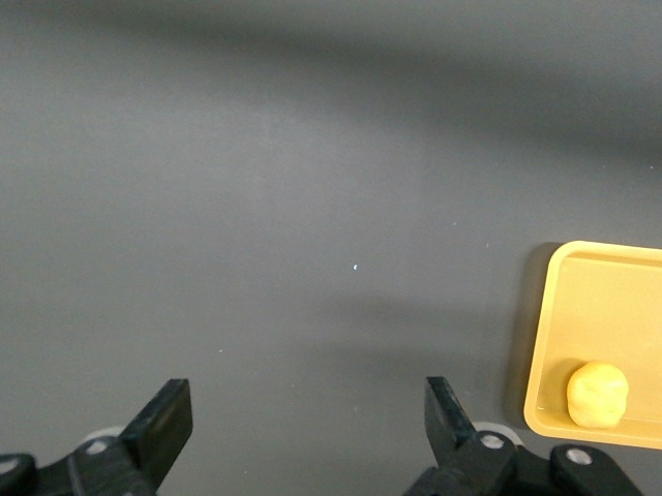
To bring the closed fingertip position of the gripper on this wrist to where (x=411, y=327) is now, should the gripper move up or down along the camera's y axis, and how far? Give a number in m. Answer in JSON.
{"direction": "down", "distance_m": 0.039}

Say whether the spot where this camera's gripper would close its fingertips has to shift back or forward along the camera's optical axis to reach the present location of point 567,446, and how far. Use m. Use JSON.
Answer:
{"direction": "back", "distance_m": 0.065}

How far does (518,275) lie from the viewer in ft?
1.753

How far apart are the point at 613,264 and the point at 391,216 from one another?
0.996 ft

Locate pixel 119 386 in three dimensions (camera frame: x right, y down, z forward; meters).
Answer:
(-0.302, 0.189, 0.559)

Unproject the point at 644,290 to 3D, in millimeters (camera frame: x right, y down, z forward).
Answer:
(416, 52, 532)

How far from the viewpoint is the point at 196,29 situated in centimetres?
50.7

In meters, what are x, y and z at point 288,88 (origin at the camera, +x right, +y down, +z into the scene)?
(-0.059, -0.211, 0.513)

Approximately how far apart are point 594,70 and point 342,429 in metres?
0.579

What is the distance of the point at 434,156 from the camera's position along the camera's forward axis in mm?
520

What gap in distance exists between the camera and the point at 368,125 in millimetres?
517

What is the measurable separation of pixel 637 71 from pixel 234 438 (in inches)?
28.51

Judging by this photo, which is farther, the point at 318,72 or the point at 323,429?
the point at 323,429

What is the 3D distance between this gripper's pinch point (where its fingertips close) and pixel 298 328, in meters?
0.386

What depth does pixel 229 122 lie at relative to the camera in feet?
1.702

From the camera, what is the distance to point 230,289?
542 mm

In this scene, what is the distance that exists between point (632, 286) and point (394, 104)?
39.9cm

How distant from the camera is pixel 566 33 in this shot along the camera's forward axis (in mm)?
501

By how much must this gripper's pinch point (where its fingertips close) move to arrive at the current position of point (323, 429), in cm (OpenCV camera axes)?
(-0.5, 18.7, 39.7)

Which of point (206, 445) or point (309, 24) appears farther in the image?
point (206, 445)

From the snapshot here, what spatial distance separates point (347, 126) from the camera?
517 mm

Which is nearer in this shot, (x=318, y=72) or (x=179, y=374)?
(x=318, y=72)

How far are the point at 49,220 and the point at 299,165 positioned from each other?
346 mm

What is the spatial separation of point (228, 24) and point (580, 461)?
0.568 metres

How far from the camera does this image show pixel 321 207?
0.529m
